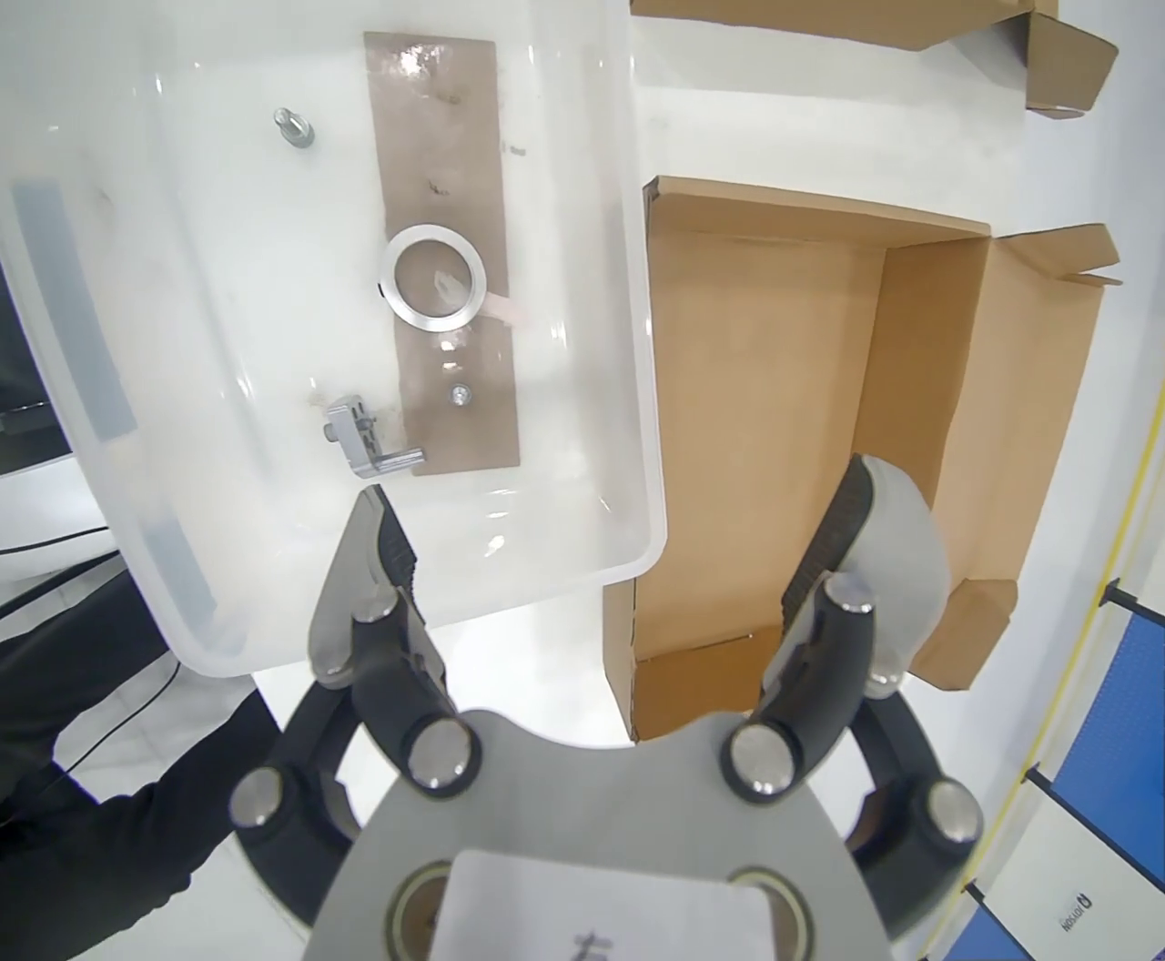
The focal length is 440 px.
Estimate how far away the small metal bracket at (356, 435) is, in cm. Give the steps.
True size ≈ 4.6 cm
Edges: (326, 409), (399, 471)
Apparent size = √((399 - 326)² + (471 - 409)²) = 96 px
Distance = focal length × true size / apparent size = 440 × 4.6 / 96 = 21.1 cm
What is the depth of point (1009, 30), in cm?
26.8
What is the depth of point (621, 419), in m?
0.196
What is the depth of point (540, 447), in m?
0.266
